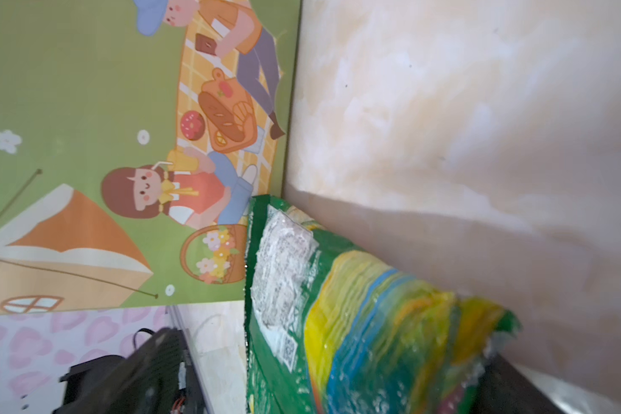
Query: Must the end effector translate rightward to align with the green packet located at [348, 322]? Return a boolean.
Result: true
